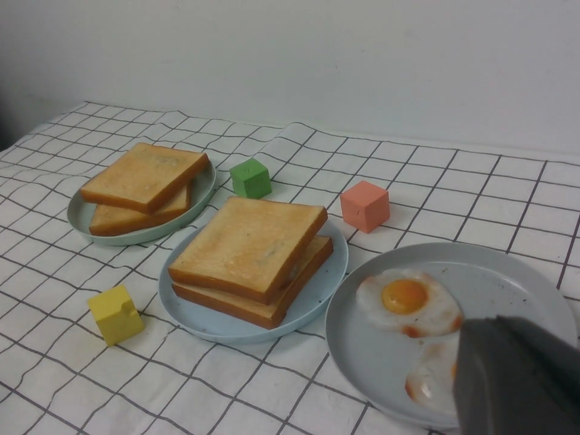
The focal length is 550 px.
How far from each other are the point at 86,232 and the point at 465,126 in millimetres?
467

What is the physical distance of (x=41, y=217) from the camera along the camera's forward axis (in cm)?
72.3

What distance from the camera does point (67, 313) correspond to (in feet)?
1.82

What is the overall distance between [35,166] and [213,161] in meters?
0.31

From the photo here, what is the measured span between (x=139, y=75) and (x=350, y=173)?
0.43m

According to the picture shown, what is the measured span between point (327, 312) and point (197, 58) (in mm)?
496

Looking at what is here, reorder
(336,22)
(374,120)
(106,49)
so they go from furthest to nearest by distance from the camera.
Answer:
(106,49), (374,120), (336,22)

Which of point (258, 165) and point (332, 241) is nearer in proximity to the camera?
point (332, 241)

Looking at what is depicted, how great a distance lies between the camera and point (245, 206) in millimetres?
567

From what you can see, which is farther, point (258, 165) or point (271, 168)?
point (271, 168)

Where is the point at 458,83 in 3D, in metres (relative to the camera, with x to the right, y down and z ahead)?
(0.190, -0.151, 0.627)

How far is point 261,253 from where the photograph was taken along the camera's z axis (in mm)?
502

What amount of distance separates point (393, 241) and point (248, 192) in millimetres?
186

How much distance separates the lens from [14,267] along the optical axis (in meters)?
0.64

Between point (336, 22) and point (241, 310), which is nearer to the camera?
point (241, 310)

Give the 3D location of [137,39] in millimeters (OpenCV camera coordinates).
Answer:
(-236, -275, 850)

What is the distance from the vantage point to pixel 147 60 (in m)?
0.87

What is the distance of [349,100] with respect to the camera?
2.343 ft

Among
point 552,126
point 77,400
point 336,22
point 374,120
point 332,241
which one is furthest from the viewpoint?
point 374,120

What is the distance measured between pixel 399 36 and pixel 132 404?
476mm

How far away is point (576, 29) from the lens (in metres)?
0.54

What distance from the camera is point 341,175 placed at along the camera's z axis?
0.66m

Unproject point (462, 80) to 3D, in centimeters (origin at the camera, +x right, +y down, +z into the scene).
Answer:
(19.3, -15.3, 62.2)
